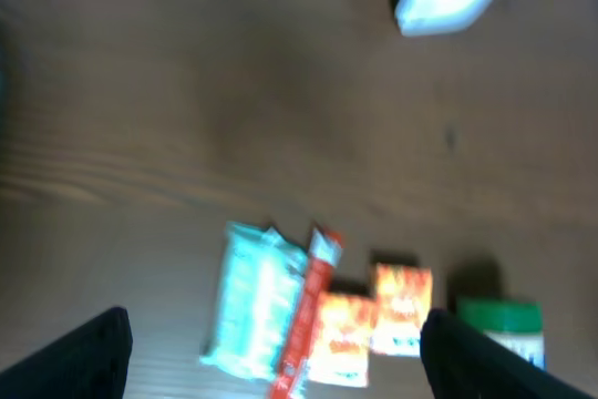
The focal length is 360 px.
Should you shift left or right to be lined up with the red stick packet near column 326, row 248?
I'm going with right.

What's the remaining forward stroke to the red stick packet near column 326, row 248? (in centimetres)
Estimated 21.0 centimetres.

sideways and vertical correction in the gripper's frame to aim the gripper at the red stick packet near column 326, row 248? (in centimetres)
You'd move 5.0 centimetres to the right and 11.6 centimetres down.

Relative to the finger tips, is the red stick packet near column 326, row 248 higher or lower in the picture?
In the picture, the red stick packet near column 326, row 248 appears higher than the finger tips.

